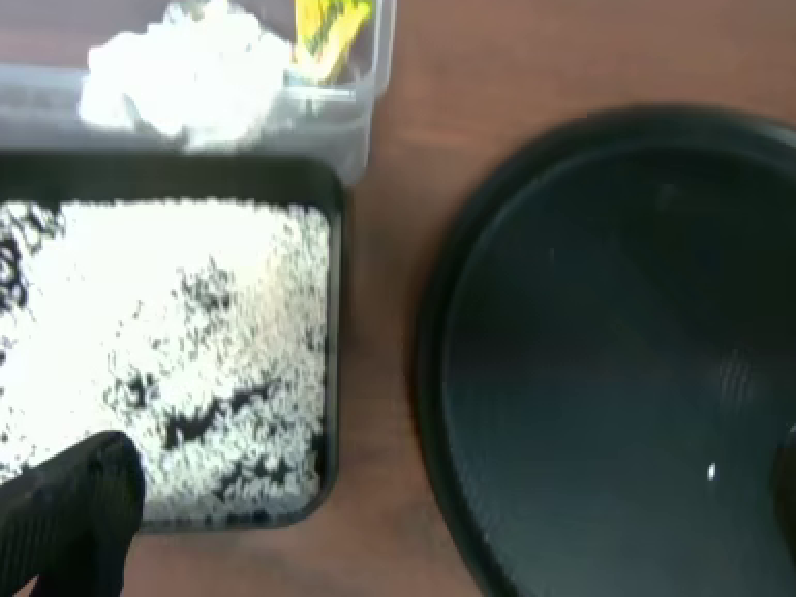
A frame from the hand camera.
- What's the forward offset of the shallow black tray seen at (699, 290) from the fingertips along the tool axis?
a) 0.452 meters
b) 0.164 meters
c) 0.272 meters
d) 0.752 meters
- c) 0.272 meters
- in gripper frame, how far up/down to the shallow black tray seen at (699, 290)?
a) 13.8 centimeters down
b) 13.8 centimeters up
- a) 13.8 centimeters down
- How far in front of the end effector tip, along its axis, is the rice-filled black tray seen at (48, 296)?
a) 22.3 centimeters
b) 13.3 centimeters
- a) 22.3 centimeters
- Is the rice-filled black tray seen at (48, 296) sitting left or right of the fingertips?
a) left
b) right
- a) left
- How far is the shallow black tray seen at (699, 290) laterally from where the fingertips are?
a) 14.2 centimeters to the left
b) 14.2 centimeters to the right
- b) 14.2 centimeters to the right
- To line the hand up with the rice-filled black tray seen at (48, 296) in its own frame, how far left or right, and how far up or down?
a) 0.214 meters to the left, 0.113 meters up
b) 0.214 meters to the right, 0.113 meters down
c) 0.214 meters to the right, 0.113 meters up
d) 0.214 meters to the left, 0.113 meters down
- d) 0.214 meters to the left, 0.113 meters down
